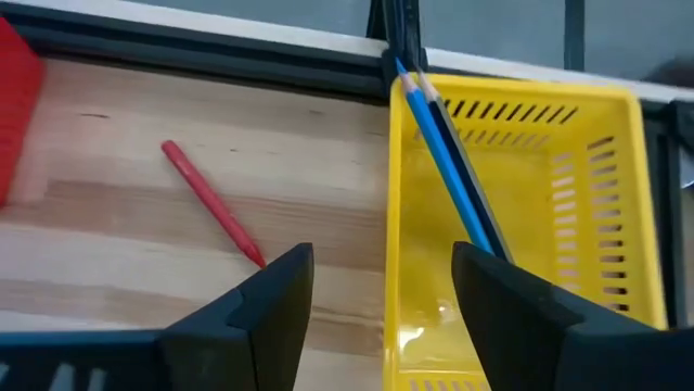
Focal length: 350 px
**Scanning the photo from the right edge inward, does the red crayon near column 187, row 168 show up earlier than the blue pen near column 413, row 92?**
No.

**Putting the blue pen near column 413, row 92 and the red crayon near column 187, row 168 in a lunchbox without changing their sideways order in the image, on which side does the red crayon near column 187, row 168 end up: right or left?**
Left.

